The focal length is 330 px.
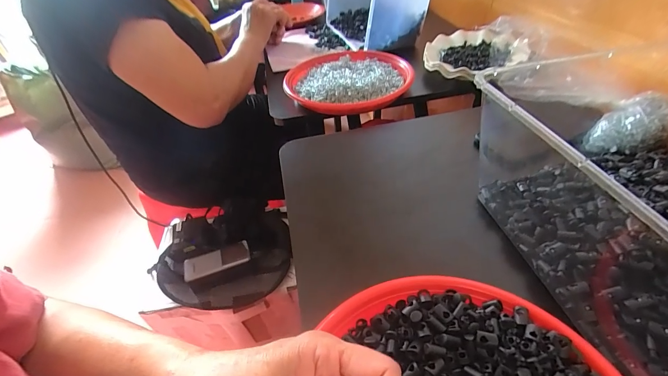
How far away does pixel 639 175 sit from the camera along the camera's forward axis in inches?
14.02

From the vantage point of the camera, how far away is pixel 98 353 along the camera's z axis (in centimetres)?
24.2

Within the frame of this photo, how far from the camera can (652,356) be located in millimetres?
242

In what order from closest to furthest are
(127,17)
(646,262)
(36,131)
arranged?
(646,262), (127,17), (36,131)

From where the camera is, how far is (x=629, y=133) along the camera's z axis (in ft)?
1.374

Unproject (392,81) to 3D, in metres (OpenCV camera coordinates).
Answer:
(0.109, -0.198, 0.622)

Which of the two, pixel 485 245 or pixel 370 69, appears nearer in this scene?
pixel 485 245

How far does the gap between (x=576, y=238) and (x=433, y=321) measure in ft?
0.512

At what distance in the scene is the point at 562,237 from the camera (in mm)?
306

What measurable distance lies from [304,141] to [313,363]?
388 mm

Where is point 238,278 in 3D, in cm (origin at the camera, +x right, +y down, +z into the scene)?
(-19.7, 18.6, 69.3)

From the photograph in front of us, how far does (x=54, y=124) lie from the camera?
1.644m

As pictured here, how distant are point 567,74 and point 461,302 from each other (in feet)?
1.472

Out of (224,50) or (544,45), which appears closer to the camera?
(544,45)

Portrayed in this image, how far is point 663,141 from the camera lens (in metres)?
0.415

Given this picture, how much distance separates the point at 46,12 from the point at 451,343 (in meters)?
0.794

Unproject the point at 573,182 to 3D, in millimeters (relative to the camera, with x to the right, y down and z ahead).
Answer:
(255, -6, 356)

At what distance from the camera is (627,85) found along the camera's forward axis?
0.482 metres

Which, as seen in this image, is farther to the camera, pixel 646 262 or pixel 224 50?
pixel 224 50

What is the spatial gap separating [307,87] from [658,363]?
0.567 m

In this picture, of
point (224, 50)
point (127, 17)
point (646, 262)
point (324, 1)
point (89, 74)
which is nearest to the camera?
point (646, 262)

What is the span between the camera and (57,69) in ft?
2.100

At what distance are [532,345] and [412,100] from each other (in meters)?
0.477
